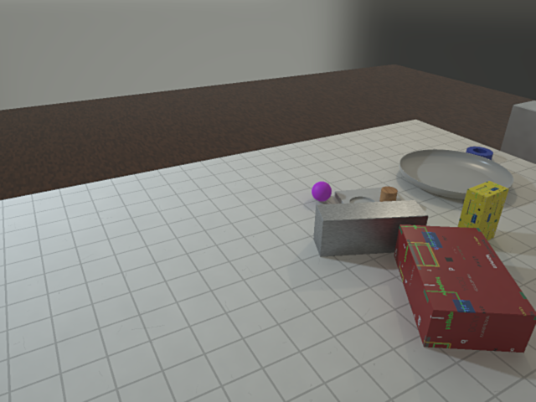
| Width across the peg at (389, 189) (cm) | 3.0 |
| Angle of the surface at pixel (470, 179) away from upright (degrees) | 90 |
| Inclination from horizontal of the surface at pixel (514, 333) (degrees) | 90 |
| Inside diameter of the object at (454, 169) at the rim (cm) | 22.7 |
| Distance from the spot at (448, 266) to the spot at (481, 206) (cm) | 16.8 |
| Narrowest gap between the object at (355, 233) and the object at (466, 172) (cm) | 15.2 |
